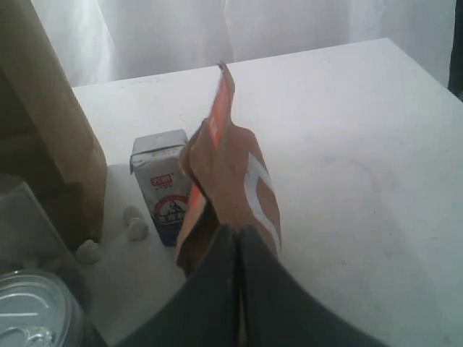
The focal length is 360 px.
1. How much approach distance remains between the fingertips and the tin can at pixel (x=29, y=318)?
~3.4 centimeters.
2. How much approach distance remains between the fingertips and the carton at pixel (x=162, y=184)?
~17.5 centimeters.
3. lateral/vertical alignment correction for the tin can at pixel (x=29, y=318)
9.7 centimeters left, 5.8 centimeters down.
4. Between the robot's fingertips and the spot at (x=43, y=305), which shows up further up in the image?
The robot's fingertips.
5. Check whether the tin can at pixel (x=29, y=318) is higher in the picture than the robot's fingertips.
No.
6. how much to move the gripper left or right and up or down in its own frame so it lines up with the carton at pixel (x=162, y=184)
5.8 centimeters left, 5.3 centimeters down.
